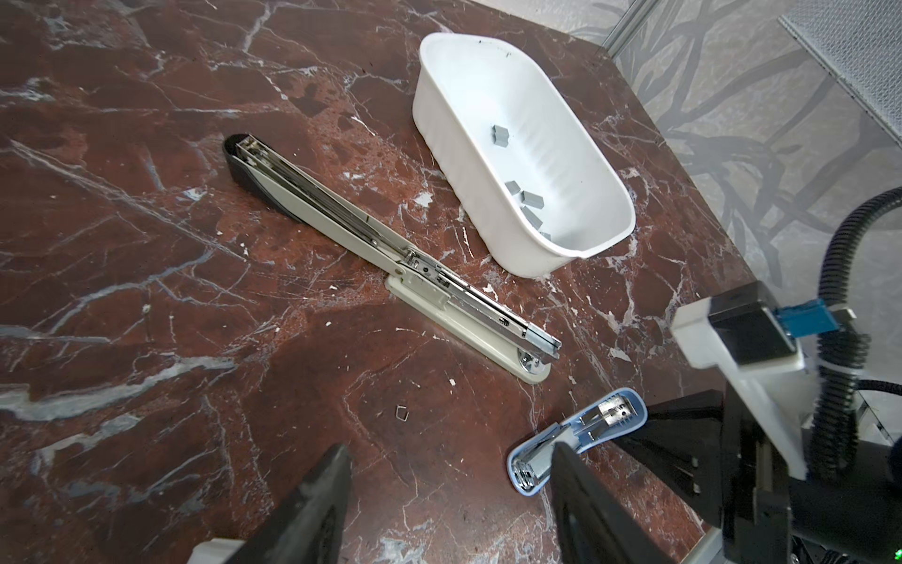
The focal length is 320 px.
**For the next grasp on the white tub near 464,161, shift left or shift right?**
right

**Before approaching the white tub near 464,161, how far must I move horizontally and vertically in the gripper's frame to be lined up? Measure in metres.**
right by 0.017; up by 0.050

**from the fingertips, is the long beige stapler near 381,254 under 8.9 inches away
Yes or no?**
yes

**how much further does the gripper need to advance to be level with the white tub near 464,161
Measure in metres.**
0.232

